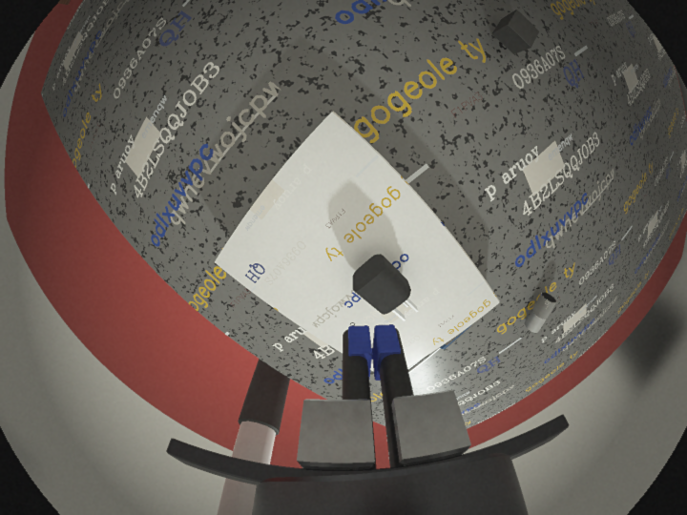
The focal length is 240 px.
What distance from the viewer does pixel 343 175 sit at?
0.15m

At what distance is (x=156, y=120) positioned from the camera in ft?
0.51

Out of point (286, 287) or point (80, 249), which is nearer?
point (286, 287)

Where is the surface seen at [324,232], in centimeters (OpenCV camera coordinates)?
(-1.3, -1.8, 17.1)

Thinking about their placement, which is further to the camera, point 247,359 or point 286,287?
point 247,359

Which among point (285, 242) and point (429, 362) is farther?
point (429, 362)

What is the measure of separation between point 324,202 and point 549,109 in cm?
24.3

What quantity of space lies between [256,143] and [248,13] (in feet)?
0.42

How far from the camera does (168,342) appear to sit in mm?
1550

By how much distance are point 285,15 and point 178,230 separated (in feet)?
0.76

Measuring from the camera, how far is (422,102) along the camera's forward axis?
154mm

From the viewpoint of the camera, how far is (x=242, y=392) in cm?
179.0

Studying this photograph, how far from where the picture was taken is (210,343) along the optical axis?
1492mm

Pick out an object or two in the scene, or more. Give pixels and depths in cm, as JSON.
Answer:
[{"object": "book", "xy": [339, 233], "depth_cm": 17.1}, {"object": "battery", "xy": [540, 312], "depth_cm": 22.5}, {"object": "charger", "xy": [383, 286], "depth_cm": 15.9}]

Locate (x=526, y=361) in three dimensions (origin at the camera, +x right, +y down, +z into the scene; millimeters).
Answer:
(321, 184, 304)

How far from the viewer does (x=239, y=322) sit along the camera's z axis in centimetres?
26.2

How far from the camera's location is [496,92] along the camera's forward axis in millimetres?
142

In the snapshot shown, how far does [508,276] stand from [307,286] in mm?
218
